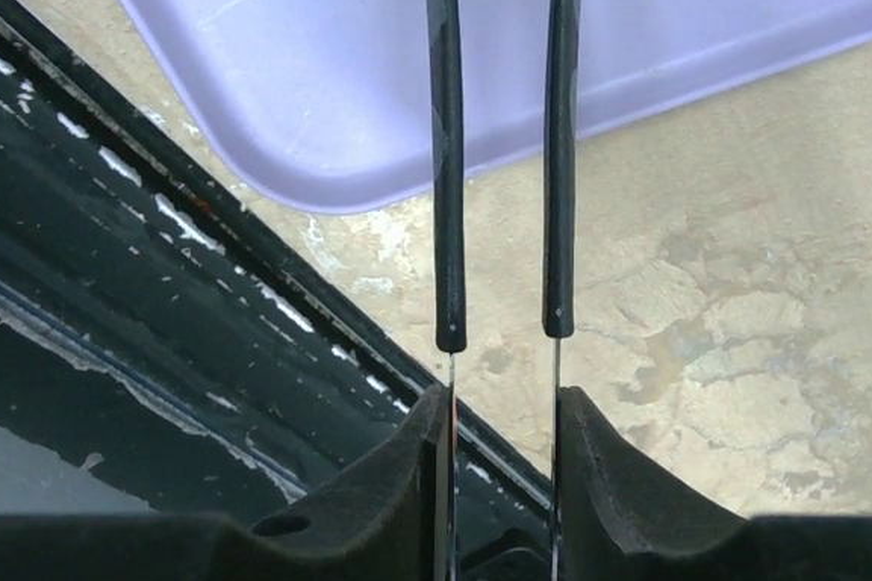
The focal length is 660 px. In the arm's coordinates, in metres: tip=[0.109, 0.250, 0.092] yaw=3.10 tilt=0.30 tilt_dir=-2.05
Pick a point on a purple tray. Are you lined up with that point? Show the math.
Purple tray: pixel (285, 37)
Going straight down, the gripper lands at: (475, 225)
Gap right in the image ~ -0.049 m
Gap up in the image ~ 0.062 m
Image right, in the arm's axes = (cos(yaw), sin(yaw)) = (cos(3.10), sin(3.10)) = (-0.999, 0.042)
Image up, in the arm's axes = (-sin(yaw), cos(yaw)) = (-0.042, -0.999)
Move = gap right * image right + gap up * image up = -0.049 * (-0.999, 0.042) + 0.062 * (-0.042, -0.999) = (0.046, -0.064) m
New position = tip + move = (0.109, 0.250) + (0.046, -0.064) = (0.155, 0.186) m
Distance to move = sqrt(0.046**2 + (-0.064)**2) = 0.079 m
Lined up (within 0.02 m)? 0.079 >= 0.02, so no
